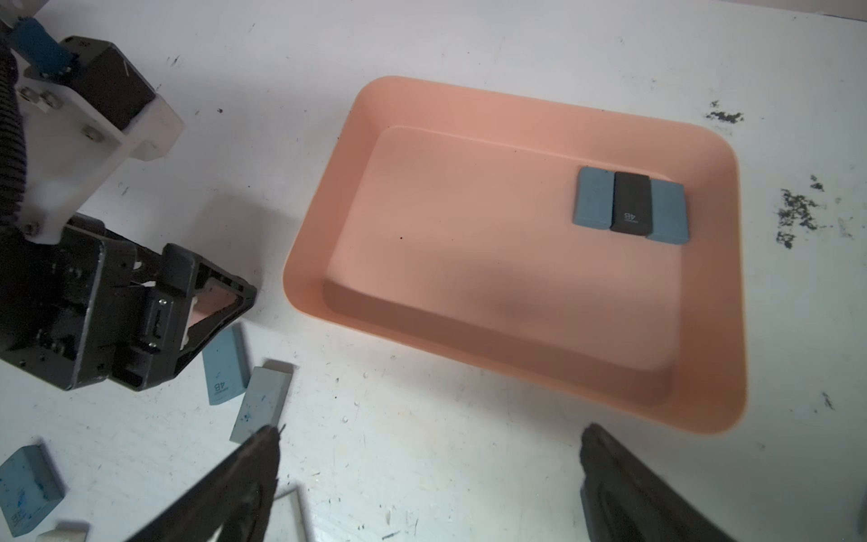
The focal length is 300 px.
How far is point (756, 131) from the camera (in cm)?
25.2
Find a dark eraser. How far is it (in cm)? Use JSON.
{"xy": [633, 211], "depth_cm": 22.3}
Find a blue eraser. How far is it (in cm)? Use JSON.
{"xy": [594, 198], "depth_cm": 22.9}
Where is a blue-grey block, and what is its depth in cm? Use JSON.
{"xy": [227, 369], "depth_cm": 21.0}
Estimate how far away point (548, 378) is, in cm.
20.1
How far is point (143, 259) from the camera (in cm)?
16.0
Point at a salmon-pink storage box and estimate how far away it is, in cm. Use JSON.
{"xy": [444, 256], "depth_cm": 23.3}
